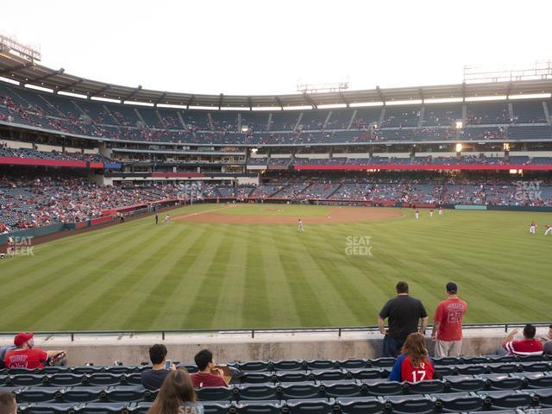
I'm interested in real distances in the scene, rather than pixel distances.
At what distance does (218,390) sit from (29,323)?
12399mm

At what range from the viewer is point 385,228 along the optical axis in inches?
1624

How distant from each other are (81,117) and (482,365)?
266ft

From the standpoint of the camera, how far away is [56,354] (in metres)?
8.32

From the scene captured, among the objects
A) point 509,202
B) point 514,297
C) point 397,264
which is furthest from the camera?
point 509,202

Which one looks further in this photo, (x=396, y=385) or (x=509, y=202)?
(x=509, y=202)

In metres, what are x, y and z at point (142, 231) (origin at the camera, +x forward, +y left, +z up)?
(37.69, 13.39, -2.47)

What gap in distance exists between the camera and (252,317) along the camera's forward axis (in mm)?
14977

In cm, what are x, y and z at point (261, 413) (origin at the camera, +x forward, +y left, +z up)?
(486, 18, -268)

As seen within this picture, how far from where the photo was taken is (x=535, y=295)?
17297 mm

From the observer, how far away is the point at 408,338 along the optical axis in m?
5.52

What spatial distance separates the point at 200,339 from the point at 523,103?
90.6m

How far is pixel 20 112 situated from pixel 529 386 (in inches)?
2671

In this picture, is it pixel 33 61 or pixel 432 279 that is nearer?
pixel 432 279

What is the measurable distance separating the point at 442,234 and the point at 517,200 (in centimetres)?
3728

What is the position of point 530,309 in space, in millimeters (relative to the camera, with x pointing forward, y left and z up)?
(15469, -10513, -4216)

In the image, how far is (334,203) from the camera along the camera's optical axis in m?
76.4

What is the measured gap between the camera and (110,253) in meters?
27.1

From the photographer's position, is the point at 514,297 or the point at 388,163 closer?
the point at 514,297

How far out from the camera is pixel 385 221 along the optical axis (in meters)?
47.9

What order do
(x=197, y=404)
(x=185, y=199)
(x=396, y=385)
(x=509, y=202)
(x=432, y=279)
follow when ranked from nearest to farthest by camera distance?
1. (x=197, y=404)
2. (x=396, y=385)
3. (x=432, y=279)
4. (x=509, y=202)
5. (x=185, y=199)

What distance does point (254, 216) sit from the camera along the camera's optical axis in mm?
52750

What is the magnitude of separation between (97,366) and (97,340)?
1866mm
